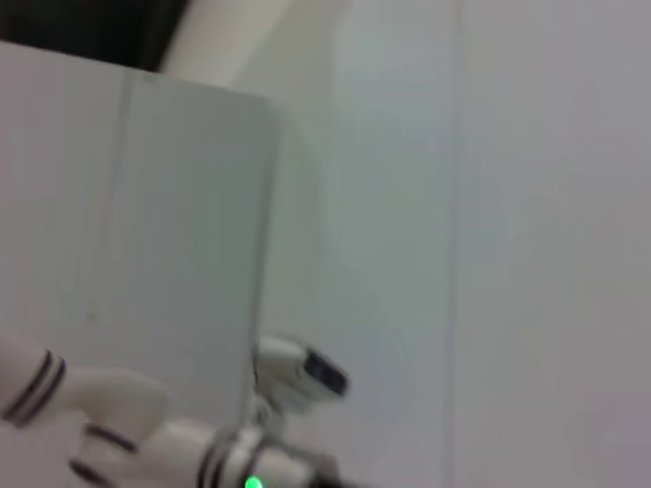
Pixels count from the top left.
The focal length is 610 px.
> Camera-to-spot at pixel (297,301) range? Round it.
Approximately 1.2 m
> How far into the scene is the spot at pixel (180,112), counting from the camera? Round it.
Approximately 1.4 m
> What's the range from the camera to the spot at pixel (72,38)? Round it.
Approximately 3.7 m
